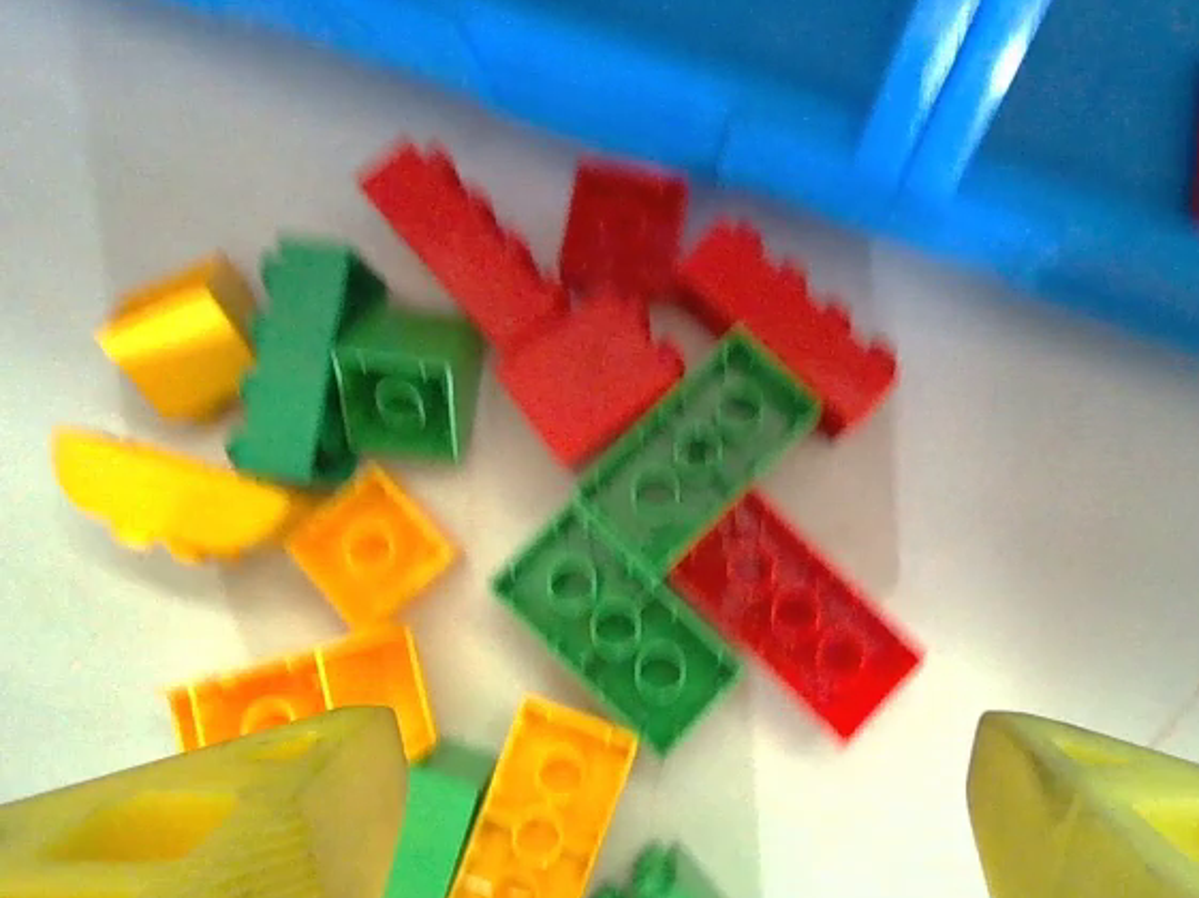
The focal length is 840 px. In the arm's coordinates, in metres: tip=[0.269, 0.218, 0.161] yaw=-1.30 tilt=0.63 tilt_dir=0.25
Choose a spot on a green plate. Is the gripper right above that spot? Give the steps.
Green plate: at (623, 612)
Going straight down, the gripper lands at: (679, 658)
Offset right in the image ≈ -0.015 m
Offset up in the image ≈ 0.011 m
Image right, in the arm's axes = (cos(yaw), sin(yaw)) = (cos(-1.30), sin(-1.30)) = (0.267, -0.964)
Image up, in the arm's axes = (-sin(yaw), cos(yaw)) = (0.964, 0.267)
Move = offset right · image right + offset up · image up = -0.015 · (0.267, -0.964) + 0.011 · (0.964, 0.267) = (0.007, 0.017) m
Goal = tip + move = (0.269, 0.218) + (0.007, 0.017) = (0.276, 0.235) m
Length of the move = √(0.007² + 0.017²) = 0.018 m
Lined up (within 0.02 m)? 0.018 < 0.02, so yes
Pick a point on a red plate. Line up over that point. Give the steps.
Red plate: at (796, 612)
Going straight down, the gripper lands at: (679, 658)
Offset right in the image ≈ 0.030 m
Offset up in the image ≈ 0.011 m
Image right, in the arm's axes = (cos(yaw), sin(yaw)) = (cos(-1.30), sin(-1.30)) = (0.267, -0.964)
Image up, in the arm's axes = (-sin(yaw), cos(yaw)) = (0.964, 0.267)
Move = offset right · image right + offset up · image up = 0.030 · (0.267, -0.964) + 0.011 · (0.964, 0.267) = (0.019, -0.026) m
Goal = tip + move = (0.269, 0.218) + (0.019, -0.026) = (0.288, 0.192) m
Length of the move = √(0.019² + (-0.026)²) = 0.032 m
Lined up already (within 0.02 m)? 0.032 ≥ 0.02, so no
